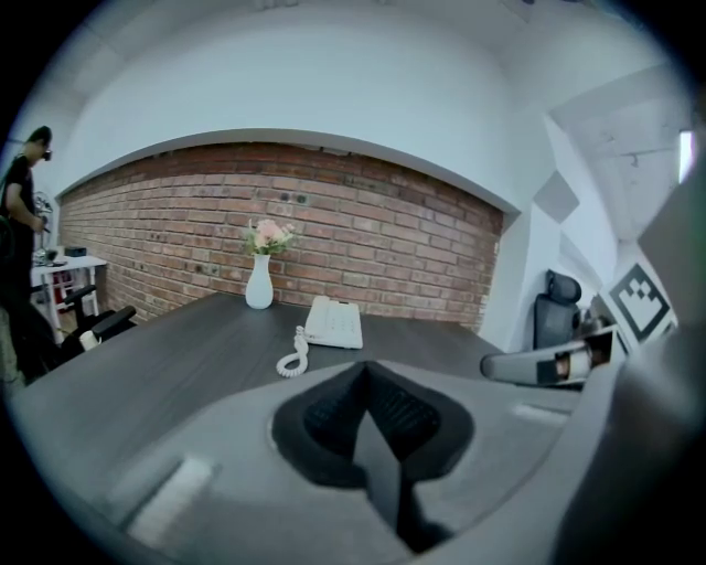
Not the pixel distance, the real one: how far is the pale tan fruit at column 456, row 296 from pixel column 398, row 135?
not visible
How far does pixel column 298, row 137 lie from the point of view of this shot?
48.4 centimeters
Locate the telephone and estimate the distance from the camera (centimetres).
column 335, row 322, 48.4 centimeters
So how far away from us is pixel column 360, row 292 in this picture?
70.5 centimeters
